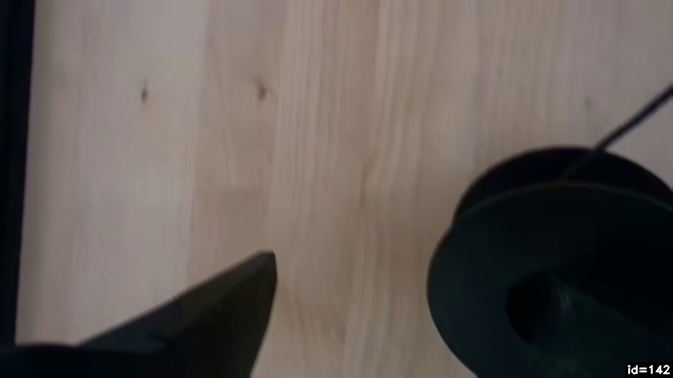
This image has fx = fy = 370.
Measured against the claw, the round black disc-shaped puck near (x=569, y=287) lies right.
